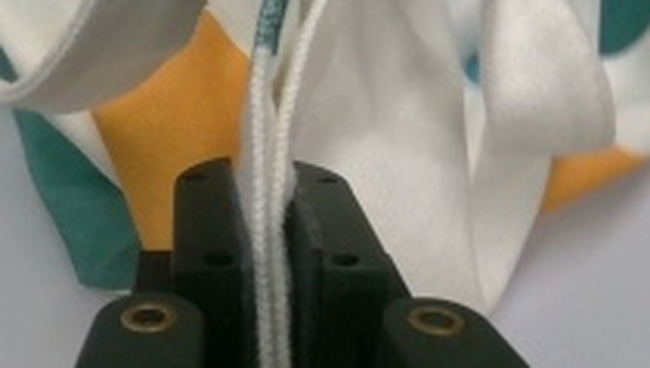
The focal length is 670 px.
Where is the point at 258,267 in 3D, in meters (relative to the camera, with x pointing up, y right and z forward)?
(-0.012, -0.010, 0.094)

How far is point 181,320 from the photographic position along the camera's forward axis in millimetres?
75

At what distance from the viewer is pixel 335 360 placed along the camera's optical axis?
0.09m

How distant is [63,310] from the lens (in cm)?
19.7

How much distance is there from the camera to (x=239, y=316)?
85 millimetres

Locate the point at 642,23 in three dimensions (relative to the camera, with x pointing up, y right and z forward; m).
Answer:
(0.056, 0.109, 0.263)

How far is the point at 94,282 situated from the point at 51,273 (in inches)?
0.61

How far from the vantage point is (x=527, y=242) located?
0.24 m

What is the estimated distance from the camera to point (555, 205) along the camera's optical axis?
24.0cm

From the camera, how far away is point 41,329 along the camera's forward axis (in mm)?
194

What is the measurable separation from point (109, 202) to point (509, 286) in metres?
0.13

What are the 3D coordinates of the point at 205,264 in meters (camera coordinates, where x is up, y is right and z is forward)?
(-0.010, -0.015, 0.085)

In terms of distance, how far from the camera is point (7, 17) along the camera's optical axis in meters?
0.21

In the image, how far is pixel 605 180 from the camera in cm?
24.5
